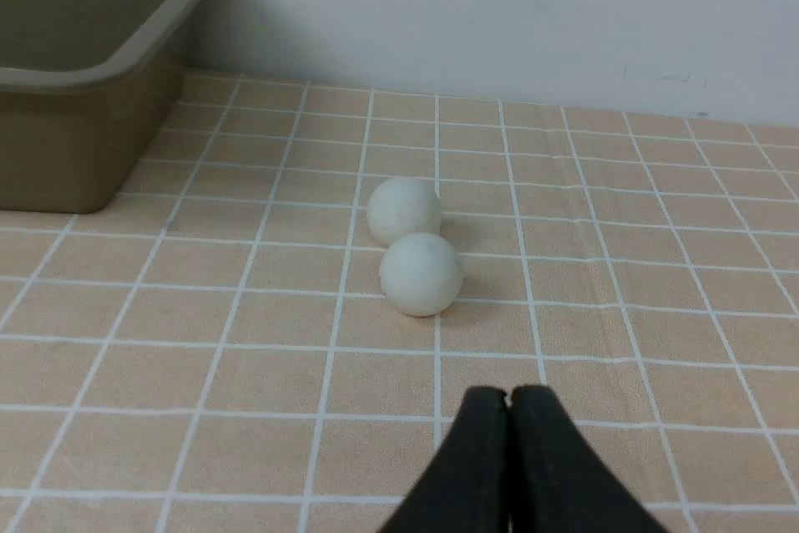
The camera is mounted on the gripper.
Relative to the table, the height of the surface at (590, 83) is two centimetres.
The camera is twenty-four centimetres above the table.
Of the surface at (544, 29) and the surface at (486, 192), the surface at (486, 192) is lower.
